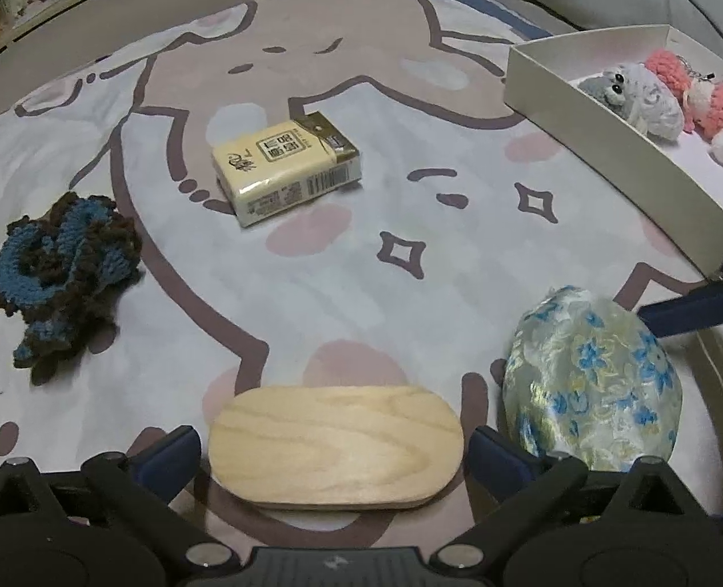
Tell me the distance from the viewpoint to the bed at (49, 429). Give it in mm. Roughly is fine. Leave out the unit.
162
Estimate the distance from the camera to the white box at (593, 144). Give it in mm. Roughly is fine. Leave out the unit.
243
Distance between the white box at (593, 144) and point (98, 52) please
Give it in mm. Roughly is fine. Leave out the unit.
581
How far is the bed at (49, 429) away from point (215, 317)? Give it in mm. Roughly is fine. Leave out the unit.
106
Give me the depth of point (98, 52). Give it in mm. Roughly is fine. Leave out the unit.
425
Which is closer to the camera if you compare point (526, 397) and point (122, 106)?
point (526, 397)
Say whether point (215, 317) is located less than 90 millimetres from the camera that shot this.
no
